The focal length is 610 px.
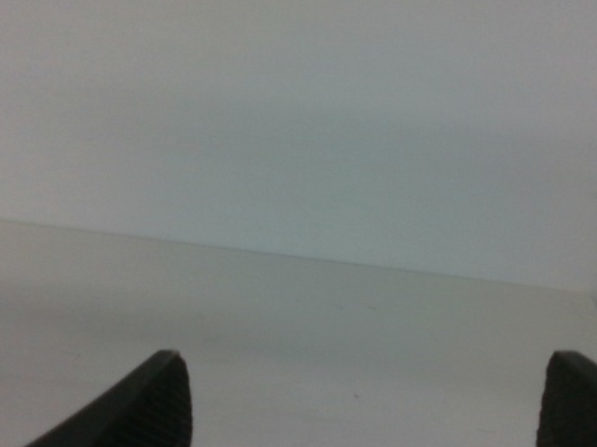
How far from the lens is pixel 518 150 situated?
0.590 metres

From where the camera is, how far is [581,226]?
0.610 m

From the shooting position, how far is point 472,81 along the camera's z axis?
1.875 ft

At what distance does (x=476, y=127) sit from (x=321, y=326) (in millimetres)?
245

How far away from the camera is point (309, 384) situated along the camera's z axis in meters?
0.485

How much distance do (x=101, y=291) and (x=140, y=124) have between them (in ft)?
0.588

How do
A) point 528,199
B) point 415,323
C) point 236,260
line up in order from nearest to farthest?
point 415,323
point 528,199
point 236,260

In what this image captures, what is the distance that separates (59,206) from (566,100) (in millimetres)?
551

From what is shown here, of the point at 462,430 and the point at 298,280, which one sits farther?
the point at 298,280

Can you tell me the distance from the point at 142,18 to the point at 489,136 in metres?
0.358

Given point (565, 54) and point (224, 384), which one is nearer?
point (224, 384)

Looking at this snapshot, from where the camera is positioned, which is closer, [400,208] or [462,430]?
[462,430]

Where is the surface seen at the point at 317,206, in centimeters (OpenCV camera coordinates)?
(2.0, -1.8, 65.3)

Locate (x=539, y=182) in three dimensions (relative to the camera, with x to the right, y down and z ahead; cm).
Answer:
(24.2, -4.1, 59.9)

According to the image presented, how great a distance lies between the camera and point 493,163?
600 millimetres

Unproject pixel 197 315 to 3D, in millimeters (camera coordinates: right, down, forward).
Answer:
(-92, 84, 564)

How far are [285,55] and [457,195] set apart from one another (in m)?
0.223

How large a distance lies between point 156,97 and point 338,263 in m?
0.257

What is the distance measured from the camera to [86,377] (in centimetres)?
48.2

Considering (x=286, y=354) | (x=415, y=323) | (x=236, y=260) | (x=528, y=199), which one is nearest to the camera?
(x=286, y=354)

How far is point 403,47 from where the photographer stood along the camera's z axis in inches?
22.47

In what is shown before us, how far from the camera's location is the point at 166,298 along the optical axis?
0.589 m

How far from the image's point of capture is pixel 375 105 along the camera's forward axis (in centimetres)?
59.8
